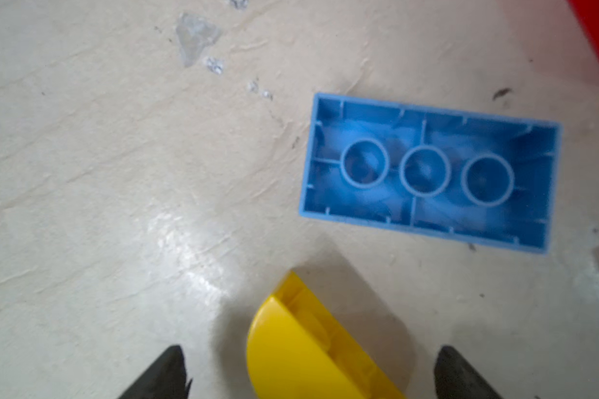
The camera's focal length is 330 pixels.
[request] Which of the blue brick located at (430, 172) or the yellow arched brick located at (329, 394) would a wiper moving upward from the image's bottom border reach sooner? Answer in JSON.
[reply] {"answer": "the yellow arched brick"}
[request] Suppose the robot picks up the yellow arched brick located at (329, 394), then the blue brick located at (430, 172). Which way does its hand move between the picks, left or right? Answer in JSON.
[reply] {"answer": "right"}
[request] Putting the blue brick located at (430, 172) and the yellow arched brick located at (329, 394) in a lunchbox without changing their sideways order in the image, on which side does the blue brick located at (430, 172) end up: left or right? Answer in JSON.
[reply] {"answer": "right"}
